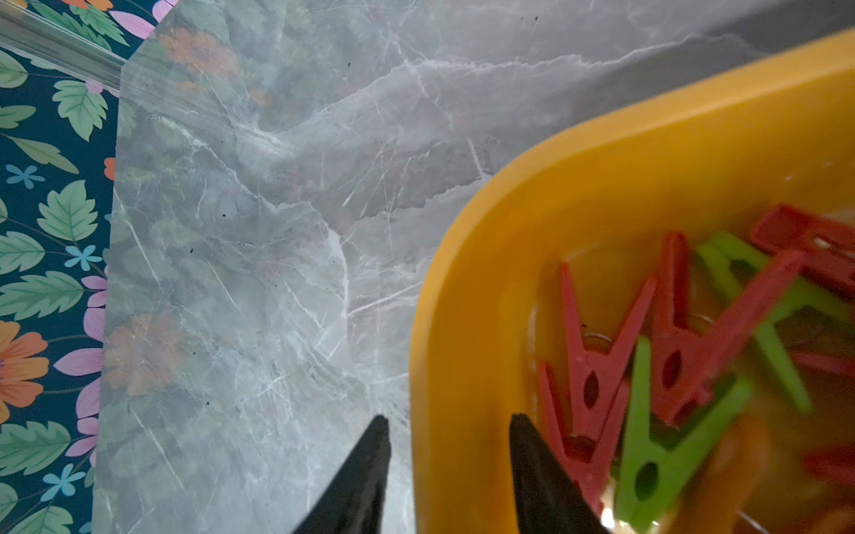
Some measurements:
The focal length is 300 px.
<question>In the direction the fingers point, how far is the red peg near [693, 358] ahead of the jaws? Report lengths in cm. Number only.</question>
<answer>0.6</answer>
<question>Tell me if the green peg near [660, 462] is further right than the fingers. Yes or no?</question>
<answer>yes</answer>
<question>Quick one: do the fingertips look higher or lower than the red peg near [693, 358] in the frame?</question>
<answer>lower</answer>
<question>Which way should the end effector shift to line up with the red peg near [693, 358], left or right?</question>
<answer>right</answer>
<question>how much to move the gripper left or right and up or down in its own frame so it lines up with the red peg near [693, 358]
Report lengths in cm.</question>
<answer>right 7.5 / up 2.4</answer>
